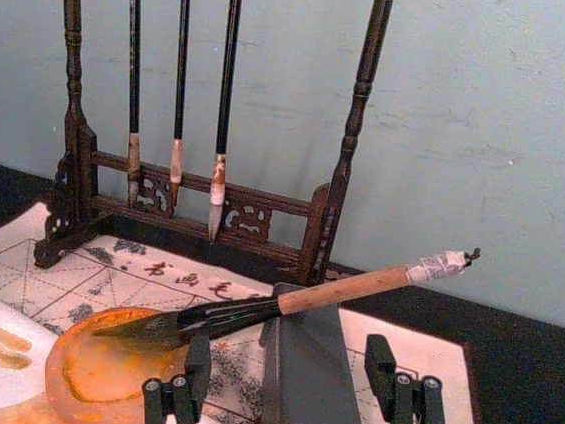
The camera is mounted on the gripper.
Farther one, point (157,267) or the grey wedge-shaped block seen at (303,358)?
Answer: Point (157,267) lies farther out.
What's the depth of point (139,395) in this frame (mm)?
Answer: 236 millimeters or so.
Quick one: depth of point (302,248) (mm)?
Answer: Estimated at 337 millimeters.
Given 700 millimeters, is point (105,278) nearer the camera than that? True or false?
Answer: True
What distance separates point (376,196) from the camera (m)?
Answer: I'd estimate 0.431 meters.
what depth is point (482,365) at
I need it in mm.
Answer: Depth: 339 millimeters.
